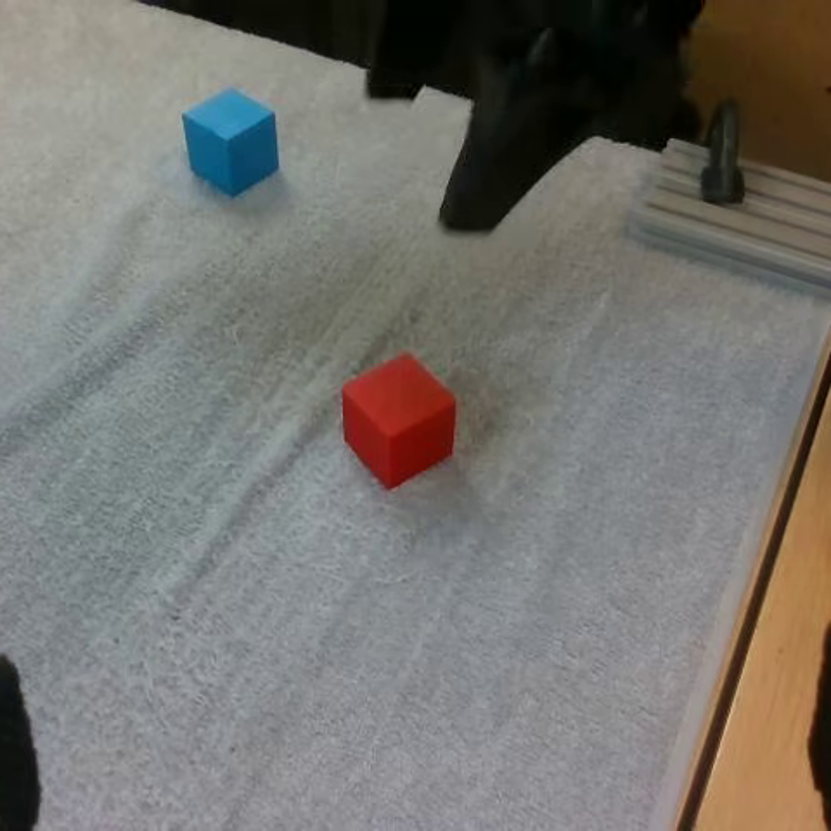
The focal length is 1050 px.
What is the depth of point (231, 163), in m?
0.652
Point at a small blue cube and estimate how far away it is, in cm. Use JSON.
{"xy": [231, 141], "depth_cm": 64.3}
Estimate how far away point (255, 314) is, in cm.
59.6
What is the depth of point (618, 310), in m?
0.588
